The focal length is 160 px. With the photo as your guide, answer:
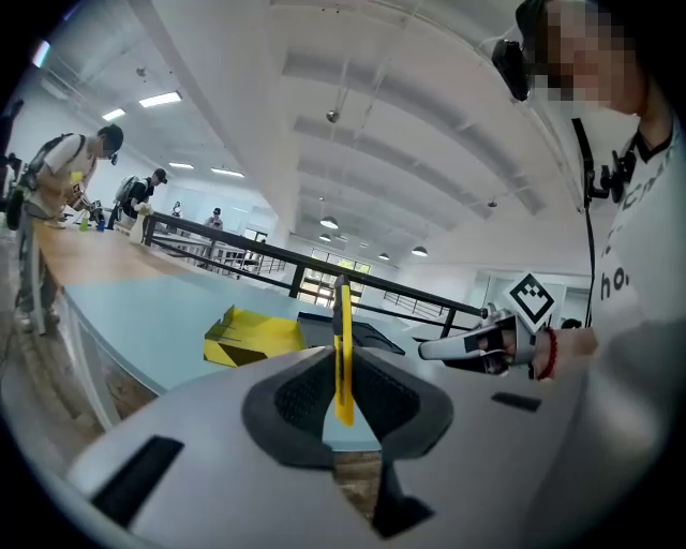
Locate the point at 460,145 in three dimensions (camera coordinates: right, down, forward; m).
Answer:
(2.134, -2.341, 2.082)

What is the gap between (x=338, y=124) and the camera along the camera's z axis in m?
2.809

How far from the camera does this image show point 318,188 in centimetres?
548.6

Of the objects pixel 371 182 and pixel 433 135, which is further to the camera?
pixel 371 182

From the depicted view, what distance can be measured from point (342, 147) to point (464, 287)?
239.94 inches

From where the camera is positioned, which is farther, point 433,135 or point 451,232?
point 451,232

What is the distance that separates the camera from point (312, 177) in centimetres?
496.0

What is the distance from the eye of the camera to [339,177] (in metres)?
4.852

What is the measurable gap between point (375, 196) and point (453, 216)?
2.866 meters

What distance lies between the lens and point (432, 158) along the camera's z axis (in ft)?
9.716

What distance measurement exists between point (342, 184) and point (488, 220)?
5.113 m

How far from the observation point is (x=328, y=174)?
479.0cm

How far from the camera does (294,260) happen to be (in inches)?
45.03

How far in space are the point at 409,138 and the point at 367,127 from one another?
0.937 metres

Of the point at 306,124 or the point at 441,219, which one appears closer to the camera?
the point at 306,124

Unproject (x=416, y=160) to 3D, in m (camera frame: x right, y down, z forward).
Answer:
(1.769, -2.739, 3.228)

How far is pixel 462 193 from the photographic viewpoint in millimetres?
3653

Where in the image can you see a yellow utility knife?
(344, 350)
